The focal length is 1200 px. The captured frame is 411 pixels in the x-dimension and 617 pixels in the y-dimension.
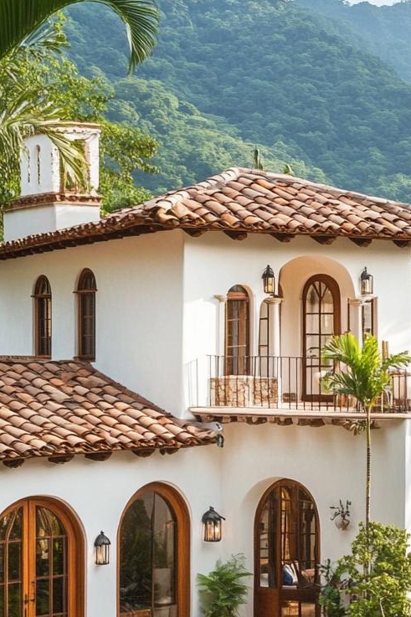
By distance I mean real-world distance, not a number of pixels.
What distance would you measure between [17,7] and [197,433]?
7.97 metres

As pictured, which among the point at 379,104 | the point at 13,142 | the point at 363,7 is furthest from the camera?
the point at 363,7

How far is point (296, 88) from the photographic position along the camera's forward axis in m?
53.0

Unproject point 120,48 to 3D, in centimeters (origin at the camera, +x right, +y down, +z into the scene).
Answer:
(-365, -1112, 5220)

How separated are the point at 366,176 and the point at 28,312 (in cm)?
2958

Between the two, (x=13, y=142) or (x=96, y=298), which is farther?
(x=96, y=298)

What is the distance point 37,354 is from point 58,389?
4202mm

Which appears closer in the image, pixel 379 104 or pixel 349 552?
pixel 349 552

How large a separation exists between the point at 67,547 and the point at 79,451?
1497mm

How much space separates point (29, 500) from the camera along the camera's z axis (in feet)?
51.1

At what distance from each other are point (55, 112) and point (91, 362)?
639 cm

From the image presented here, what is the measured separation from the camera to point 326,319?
19.8 m

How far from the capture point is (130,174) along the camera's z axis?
1263 inches

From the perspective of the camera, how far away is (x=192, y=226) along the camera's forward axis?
673 inches

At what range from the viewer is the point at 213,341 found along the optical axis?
18.0 metres

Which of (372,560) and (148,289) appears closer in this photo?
(372,560)

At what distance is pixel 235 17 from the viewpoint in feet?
195

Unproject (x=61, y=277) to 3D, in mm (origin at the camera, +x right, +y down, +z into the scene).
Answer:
(-2445, -521, 20539)

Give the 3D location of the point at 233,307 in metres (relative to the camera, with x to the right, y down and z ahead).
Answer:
(0.43, -0.01, 18.46)

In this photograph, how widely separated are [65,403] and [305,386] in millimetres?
4568

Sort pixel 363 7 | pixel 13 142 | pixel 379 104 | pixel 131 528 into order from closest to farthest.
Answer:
pixel 13 142 < pixel 131 528 < pixel 379 104 < pixel 363 7

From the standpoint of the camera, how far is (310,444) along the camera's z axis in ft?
56.8

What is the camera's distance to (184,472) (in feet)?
57.2
